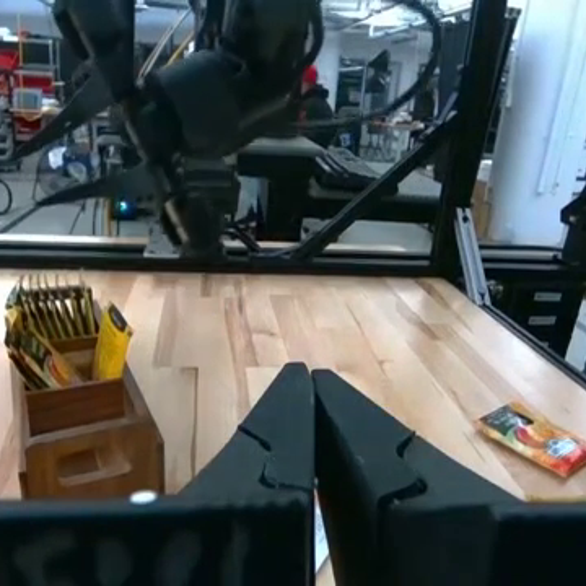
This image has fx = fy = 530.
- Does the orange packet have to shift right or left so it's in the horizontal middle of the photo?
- left
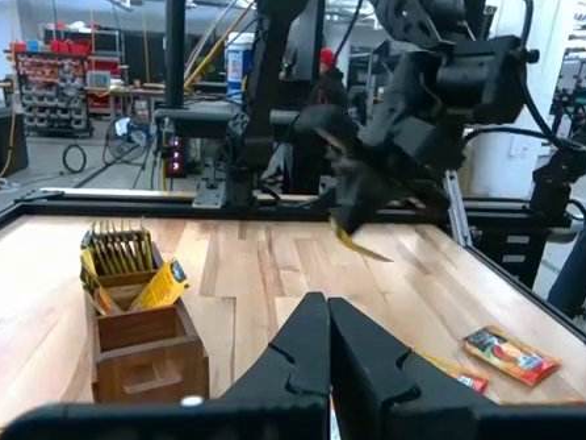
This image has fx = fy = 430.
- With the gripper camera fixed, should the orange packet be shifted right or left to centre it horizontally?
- left
